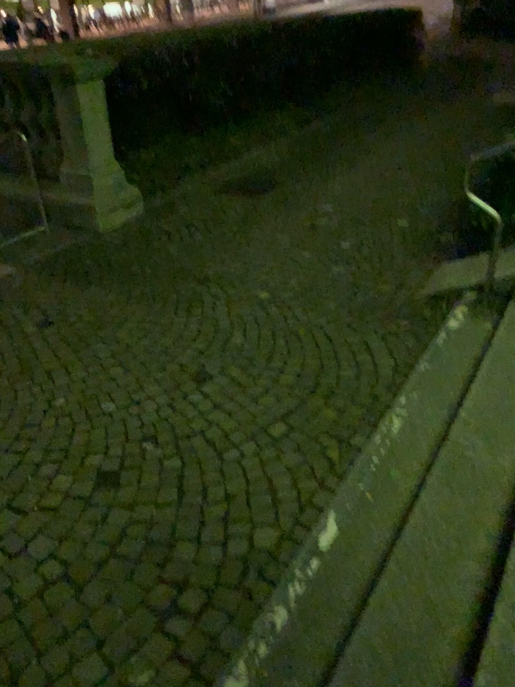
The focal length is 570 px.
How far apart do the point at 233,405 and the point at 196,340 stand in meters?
0.70

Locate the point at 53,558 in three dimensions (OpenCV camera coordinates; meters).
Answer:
(-0.78, 0.86, 2.19)

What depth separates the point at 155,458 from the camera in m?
2.64

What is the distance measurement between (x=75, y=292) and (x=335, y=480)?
105 inches

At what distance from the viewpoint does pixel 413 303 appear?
3799mm

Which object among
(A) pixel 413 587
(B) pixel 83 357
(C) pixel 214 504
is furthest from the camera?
(B) pixel 83 357

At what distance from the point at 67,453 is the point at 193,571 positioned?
37.5 inches

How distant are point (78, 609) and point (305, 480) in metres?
1.01

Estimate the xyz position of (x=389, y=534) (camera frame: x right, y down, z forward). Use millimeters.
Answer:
(479, 715, 2049)

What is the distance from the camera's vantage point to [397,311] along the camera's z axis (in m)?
3.72

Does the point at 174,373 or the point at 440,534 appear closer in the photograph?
the point at 440,534

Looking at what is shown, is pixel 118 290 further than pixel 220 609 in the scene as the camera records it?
Yes

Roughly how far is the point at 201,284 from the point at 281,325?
839mm

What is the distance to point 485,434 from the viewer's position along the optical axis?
2225mm

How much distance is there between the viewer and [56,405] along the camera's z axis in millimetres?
3035

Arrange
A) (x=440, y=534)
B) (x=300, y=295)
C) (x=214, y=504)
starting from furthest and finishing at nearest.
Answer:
(x=300, y=295) → (x=214, y=504) → (x=440, y=534)

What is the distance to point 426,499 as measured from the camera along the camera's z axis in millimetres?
2074

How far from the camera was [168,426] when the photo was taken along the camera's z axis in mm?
2850

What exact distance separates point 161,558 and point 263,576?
41cm

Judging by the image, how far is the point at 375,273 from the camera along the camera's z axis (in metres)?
4.25

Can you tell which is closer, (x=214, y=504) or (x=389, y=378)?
(x=214, y=504)

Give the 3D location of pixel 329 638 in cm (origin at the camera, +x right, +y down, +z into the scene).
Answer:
(22, 92, 172)

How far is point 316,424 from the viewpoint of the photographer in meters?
2.80
